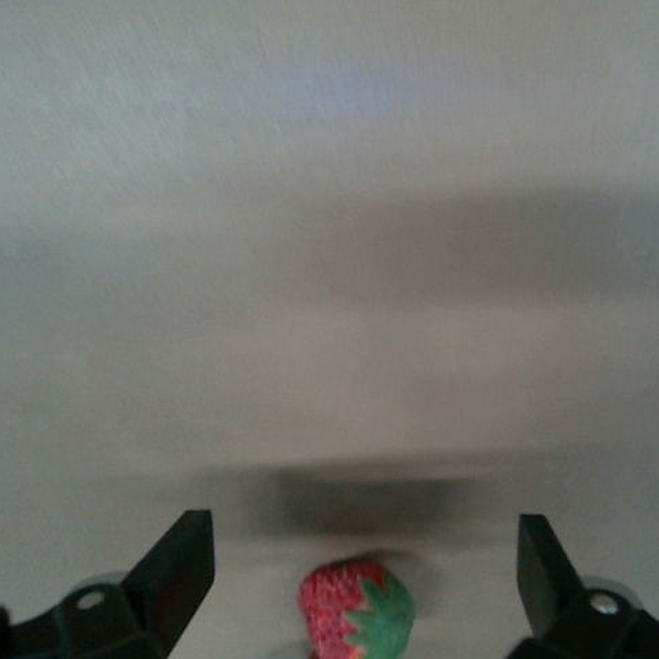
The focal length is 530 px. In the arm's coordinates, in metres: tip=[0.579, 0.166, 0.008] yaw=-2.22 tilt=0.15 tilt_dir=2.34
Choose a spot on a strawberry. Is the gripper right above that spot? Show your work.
Strawberry: pixel (357, 610)
Spot straight below the gripper: (373, 503)
Gap right in the image: about -0.005 m
Gap up in the image: about -0.029 m
Image right, in the arm's axes = (cos(yaw), sin(yaw)) = (cos(-2.22), sin(-2.22)) = (-0.605, -0.797)
Image up, in the arm's axes = (-sin(yaw), cos(yaw)) = (0.797, -0.605)
Move = gap right * image right + gap up * image up = -0.005 * (-0.605, -0.797) + (-0.029) * (0.797, -0.605) = (-0.020, 0.022) m
Target = tip + move = (0.579, 0.166) + (-0.020, 0.022) = (0.559, 0.188) m
Distance to move = sqrt((-0.020)^2 + 0.022^2) = 0.030 m
Lined up (within 0.02 m)? 0.030 >= 0.02, so no
